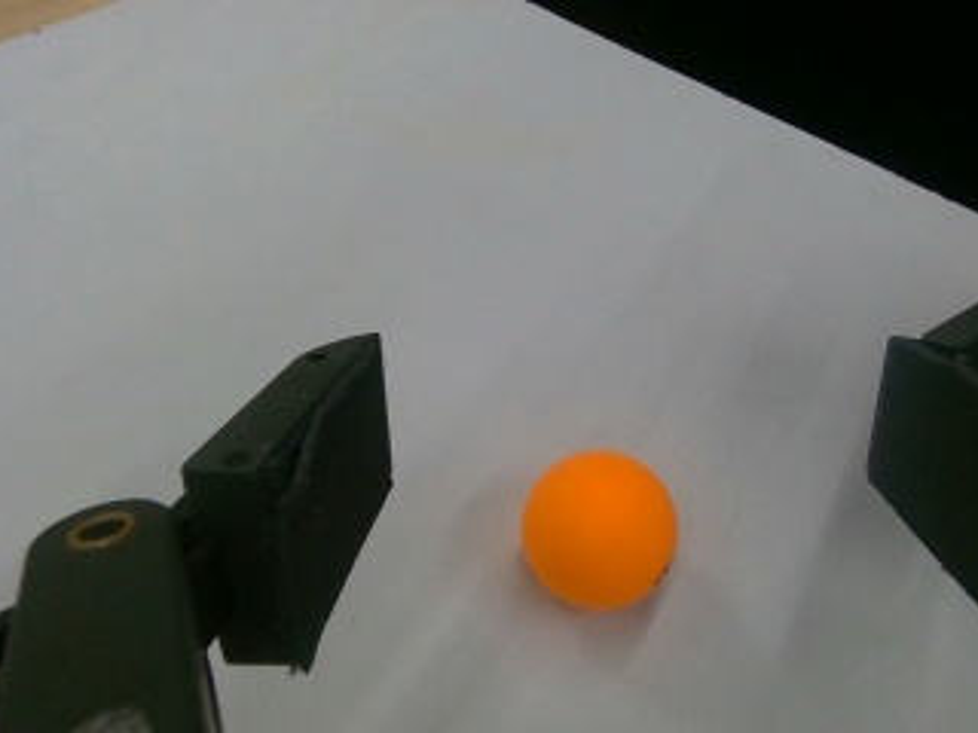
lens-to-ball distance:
6 inches
